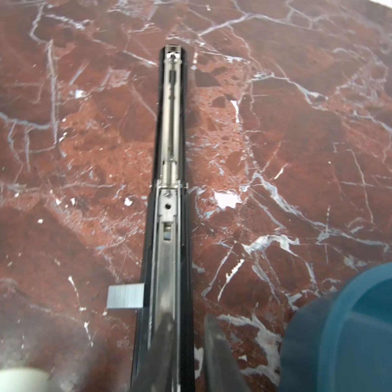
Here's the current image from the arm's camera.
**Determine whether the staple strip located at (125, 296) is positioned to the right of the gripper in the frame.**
No

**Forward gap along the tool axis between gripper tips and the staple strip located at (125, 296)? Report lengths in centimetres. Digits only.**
3.7

